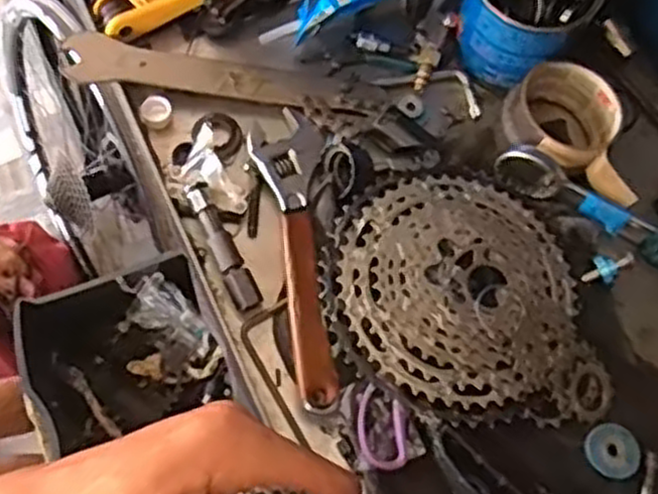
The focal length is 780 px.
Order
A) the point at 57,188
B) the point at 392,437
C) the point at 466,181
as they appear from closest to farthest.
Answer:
the point at 392,437 → the point at 466,181 → the point at 57,188

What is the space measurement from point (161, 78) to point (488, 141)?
27.0cm

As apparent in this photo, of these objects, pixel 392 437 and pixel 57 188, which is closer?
pixel 392 437

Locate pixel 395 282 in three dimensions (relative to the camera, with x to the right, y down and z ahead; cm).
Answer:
(4.7, 2.5, 55.5)

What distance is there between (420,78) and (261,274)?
20.8cm

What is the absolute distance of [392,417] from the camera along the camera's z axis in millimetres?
541

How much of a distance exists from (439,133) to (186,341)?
41.0 centimetres

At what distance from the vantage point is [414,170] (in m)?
0.612

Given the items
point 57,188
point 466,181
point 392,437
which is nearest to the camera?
point 392,437

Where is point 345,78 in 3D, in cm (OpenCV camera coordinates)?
(1.4, -14.3, 65.9)

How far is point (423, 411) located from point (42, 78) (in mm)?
1002

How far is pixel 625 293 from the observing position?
61.9 centimetres

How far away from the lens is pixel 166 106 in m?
0.622

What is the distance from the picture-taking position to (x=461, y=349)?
546mm

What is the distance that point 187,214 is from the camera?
1.948 ft

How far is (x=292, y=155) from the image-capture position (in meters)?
0.611

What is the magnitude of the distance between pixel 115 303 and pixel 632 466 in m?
0.557

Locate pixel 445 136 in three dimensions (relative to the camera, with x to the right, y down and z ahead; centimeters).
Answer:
(9.6, -9.1, 64.6)

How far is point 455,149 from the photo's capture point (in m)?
0.631

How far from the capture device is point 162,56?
63.3 cm

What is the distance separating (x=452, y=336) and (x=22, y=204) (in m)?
1.185

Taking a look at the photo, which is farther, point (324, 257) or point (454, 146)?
point (454, 146)
